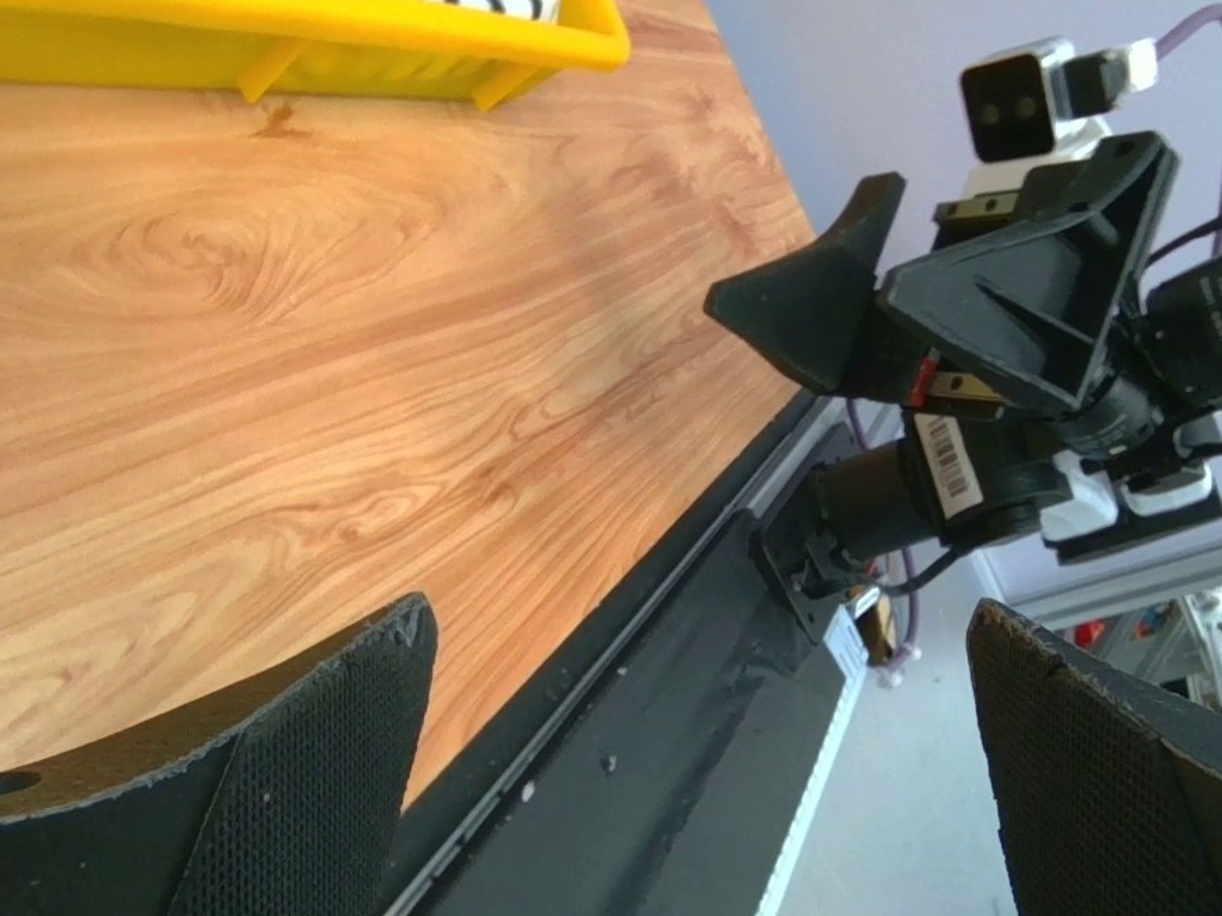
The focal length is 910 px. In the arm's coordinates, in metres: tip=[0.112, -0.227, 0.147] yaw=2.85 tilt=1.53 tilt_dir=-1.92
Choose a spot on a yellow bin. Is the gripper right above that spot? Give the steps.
Yellow bin: pixel (357, 41)
Going straight down, the gripper lands at: (223, 782)
Gap right in the picture ≈ -0.057 m (as if seen from straight overhead; perspective puts the point's pixel right of the landing spot)
Gap up in the picture ≈ 0.193 m
Picture right, in the arm's axes = (cos(yaw), sin(yaw)) = (cos(2.85), sin(2.85)) = (-0.958, 0.287)
Picture up, in the arm's axes = (-sin(yaw), cos(yaw)) = (-0.287, -0.958)
Move = gap right × picture right + gap up × picture up = -0.057 × (-0.958, 0.287) + 0.193 × (-0.287, -0.958) = (-0.001, -0.201) m
Goal = tip + move = (0.112, -0.227) + (-0.001, -0.201) = (0.111, -0.428) m
Distance to move = √((-0.001)² + (-0.201)²) = 0.201 m
Lined up (within 0.02 m)? 0.201 ≥ 0.02, so no
